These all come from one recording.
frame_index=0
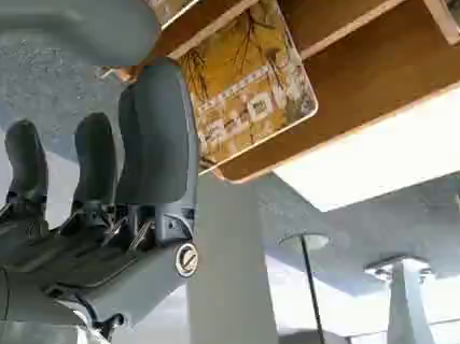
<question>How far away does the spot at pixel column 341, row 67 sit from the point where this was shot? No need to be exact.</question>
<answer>Looks like 177 millimeters.</answer>
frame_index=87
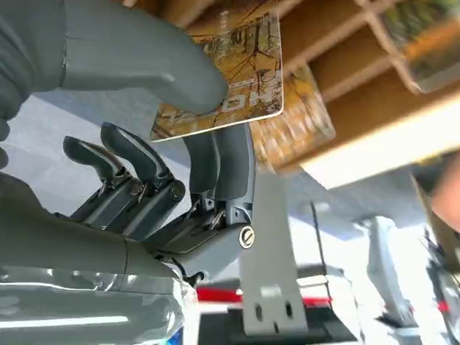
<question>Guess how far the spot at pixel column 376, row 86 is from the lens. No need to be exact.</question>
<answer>170 millimeters.</answer>
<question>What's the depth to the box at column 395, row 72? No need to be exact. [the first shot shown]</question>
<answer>164 millimeters from the camera.</answer>
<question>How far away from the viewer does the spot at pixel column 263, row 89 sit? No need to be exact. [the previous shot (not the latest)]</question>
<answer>161 millimeters, roughly.</answer>
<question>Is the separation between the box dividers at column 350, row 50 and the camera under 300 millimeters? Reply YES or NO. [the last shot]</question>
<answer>YES.</answer>
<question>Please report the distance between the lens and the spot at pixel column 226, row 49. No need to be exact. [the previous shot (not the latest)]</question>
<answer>Roughly 170 millimeters from the viewpoint.</answer>
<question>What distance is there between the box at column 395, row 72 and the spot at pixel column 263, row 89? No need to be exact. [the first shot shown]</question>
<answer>I'd say 44 millimeters.</answer>
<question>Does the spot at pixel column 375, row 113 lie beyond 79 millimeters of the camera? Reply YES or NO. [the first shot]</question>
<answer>YES.</answer>
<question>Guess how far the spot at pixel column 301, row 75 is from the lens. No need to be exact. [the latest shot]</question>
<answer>Close to 168 millimeters.</answer>
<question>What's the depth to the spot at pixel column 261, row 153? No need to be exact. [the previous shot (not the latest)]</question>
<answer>Around 184 millimeters.</answer>
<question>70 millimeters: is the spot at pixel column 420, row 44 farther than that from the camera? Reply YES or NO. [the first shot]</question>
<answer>YES.</answer>
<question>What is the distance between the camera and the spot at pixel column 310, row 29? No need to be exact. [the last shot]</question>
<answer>The spot at pixel column 310, row 29 sits about 153 millimeters away.</answer>
